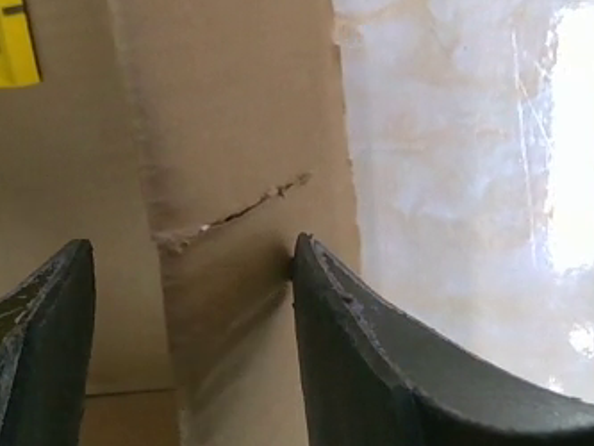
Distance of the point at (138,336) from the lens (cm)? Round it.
Somewhere near 23 centimetres.
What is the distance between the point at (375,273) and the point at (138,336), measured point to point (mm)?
Around 80 millimetres.
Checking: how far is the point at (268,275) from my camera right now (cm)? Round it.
Maybe 15 centimetres.
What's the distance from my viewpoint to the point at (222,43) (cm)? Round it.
About 13 centimetres from the camera.
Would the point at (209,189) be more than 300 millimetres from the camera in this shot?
No
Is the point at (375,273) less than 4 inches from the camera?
No
